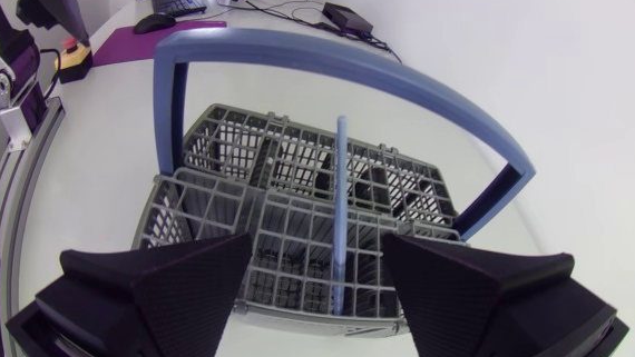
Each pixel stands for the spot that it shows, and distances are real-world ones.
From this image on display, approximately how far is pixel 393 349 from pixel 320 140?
228 millimetres

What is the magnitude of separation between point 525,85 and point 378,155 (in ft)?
1.648

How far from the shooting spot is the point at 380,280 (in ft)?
0.452

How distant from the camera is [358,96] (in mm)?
514

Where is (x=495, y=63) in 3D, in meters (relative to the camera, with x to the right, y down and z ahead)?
(0.441, -0.283, 0.468)

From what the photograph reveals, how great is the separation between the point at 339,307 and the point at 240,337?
0.129 metres

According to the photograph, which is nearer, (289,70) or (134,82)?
(134,82)

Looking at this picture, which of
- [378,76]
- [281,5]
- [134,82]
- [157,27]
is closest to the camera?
[378,76]

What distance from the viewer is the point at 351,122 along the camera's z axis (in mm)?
441

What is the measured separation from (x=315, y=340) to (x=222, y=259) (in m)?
0.183

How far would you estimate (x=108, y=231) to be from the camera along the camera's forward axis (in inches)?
7.87

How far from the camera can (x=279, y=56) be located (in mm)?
79

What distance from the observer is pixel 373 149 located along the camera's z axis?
21.1 cm

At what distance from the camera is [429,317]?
0.220 ft

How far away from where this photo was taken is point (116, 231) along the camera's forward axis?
0.671 feet

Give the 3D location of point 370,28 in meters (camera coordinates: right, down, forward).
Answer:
(0.197, -0.561, 0.814)

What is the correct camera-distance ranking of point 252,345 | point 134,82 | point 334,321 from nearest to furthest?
1. point 334,321
2. point 252,345
3. point 134,82

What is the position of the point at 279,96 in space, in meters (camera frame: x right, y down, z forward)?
(-0.068, -0.146, 0.429)

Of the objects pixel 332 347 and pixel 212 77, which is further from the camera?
pixel 212 77

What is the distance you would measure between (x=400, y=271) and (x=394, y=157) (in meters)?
0.142

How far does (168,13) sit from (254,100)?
0.513 meters

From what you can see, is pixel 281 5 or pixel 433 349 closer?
pixel 433 349

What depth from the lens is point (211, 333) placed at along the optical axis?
6.8 cm
